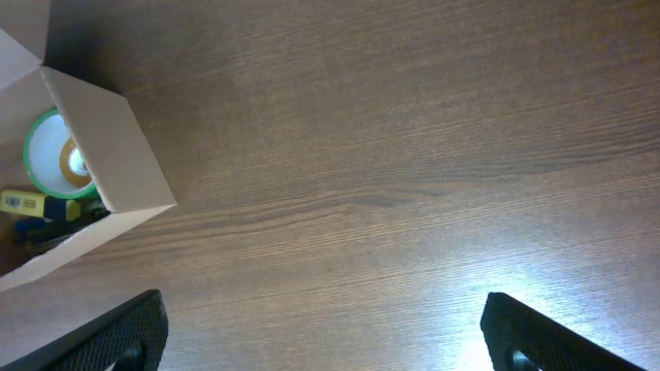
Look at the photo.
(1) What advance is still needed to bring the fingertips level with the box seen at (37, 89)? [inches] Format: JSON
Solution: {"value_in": 9}
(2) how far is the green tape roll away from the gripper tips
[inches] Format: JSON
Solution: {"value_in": 15}
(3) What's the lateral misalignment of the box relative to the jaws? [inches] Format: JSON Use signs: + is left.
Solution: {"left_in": 10}
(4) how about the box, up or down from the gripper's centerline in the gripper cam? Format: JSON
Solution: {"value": "up"}
